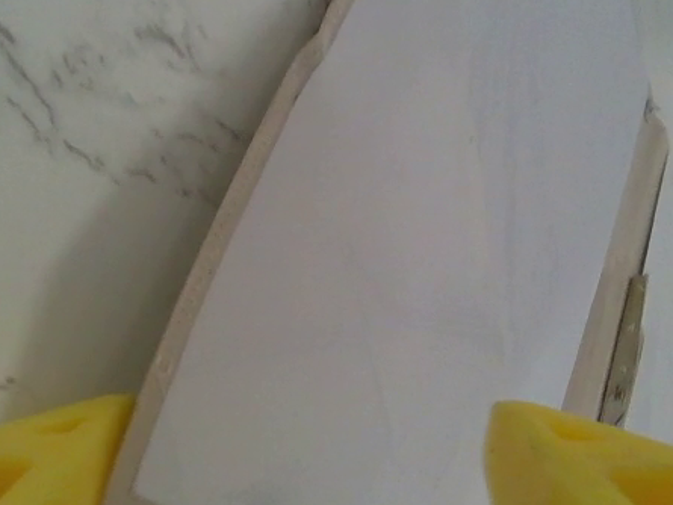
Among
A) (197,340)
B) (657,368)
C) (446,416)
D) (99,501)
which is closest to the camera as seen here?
(99,501)

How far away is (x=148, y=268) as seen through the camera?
0.099 m

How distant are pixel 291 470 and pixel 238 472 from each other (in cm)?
1.7

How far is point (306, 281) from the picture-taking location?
12.4cm

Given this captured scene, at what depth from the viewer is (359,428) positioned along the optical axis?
0.471ft

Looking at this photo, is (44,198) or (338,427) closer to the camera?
(44,198)

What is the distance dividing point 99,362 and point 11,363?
14mm

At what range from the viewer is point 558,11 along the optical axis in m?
0.236

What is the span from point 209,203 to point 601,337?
0.259 meters

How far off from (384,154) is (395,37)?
0.031 metres

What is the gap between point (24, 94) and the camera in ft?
0.267

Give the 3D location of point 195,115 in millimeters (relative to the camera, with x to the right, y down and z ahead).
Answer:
(-25, -25, 105)

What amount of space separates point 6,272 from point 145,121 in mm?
33

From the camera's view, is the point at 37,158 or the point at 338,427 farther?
the point at 338,427

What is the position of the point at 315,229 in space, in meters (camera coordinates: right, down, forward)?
(-0.005, -0.005, 0.126)

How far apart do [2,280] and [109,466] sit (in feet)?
0.098

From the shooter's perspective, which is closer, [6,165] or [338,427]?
[6,165]

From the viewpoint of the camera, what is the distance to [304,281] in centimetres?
12.3

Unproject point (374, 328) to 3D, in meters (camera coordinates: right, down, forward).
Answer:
(0.009, 0.019, 0.147)

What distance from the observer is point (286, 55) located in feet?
0.399

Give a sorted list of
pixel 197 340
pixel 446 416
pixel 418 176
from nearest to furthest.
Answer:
1. pixel 197 340
2. pixel 418 176
3. pixel 446 416

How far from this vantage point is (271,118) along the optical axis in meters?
0.113

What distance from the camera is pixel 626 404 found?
34.3cm
